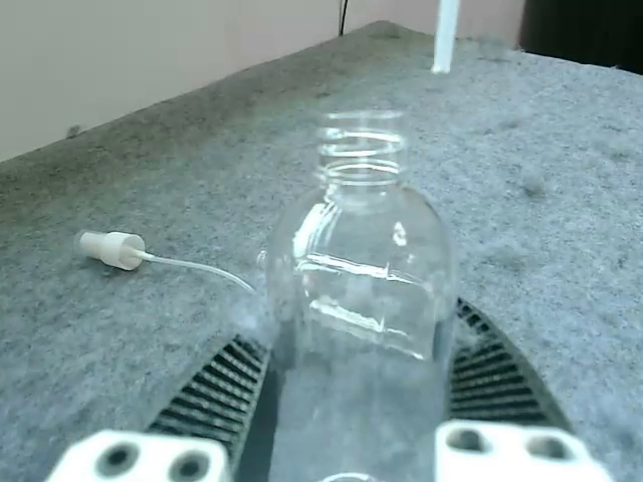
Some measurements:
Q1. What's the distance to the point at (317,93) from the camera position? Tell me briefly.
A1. I'd estimate 492 mm.

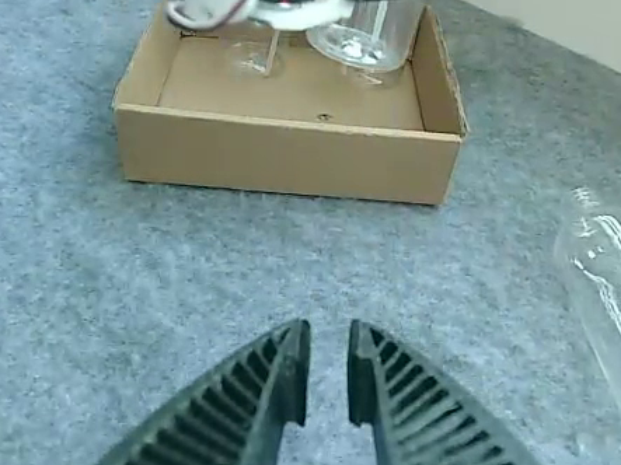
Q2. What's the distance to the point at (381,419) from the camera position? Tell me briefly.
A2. I'd estimate 102 mm.

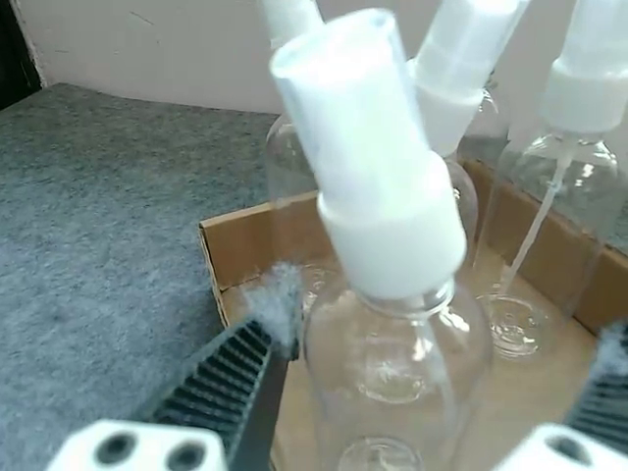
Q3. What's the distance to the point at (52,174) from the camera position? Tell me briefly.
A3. I'd estimate 326 mm.

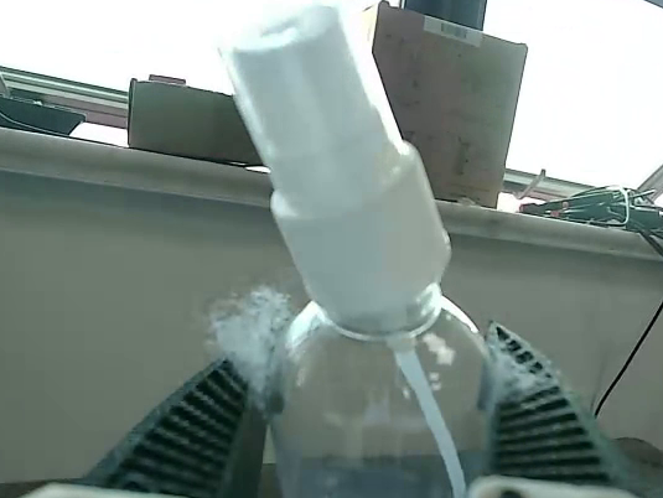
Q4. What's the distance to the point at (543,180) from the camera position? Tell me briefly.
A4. I'd estimate 987 mm.

